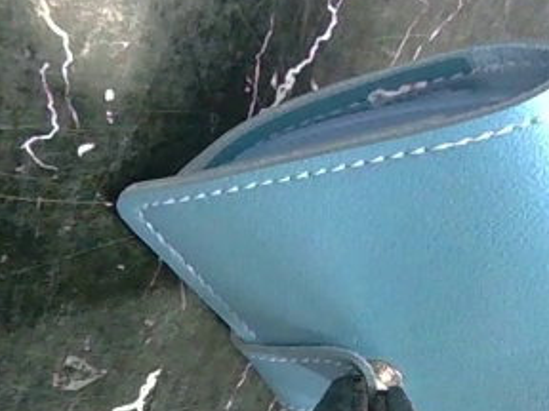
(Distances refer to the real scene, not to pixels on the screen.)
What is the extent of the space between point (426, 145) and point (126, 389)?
3.39 inches

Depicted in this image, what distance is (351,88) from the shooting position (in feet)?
0.423

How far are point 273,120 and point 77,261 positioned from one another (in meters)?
0.040

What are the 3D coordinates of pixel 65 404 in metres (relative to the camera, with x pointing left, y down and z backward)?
(0.039, 0.037, -0.157)

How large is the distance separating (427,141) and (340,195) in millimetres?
16

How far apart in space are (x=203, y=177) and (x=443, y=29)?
5.9 centimetres

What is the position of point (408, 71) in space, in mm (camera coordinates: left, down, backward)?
(-20, -20, -124)

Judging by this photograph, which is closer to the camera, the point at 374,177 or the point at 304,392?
the point at 374,177

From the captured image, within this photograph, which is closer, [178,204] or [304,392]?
[178,204]

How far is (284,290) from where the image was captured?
0.441ft

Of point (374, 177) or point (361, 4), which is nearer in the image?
point (374, 177)

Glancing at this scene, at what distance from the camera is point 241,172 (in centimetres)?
12.2

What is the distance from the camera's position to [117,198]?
13.6cm

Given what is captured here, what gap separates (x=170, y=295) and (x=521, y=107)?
0.262ft

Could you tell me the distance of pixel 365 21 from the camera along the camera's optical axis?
14.6cm

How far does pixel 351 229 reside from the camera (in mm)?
121

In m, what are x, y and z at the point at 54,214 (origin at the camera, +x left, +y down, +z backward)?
(0.034, 0.002, -0.134)

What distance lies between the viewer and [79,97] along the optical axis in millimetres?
126

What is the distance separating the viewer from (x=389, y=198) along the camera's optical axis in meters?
0.115

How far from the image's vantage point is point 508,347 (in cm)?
12.7

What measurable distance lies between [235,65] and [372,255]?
1.52 inches
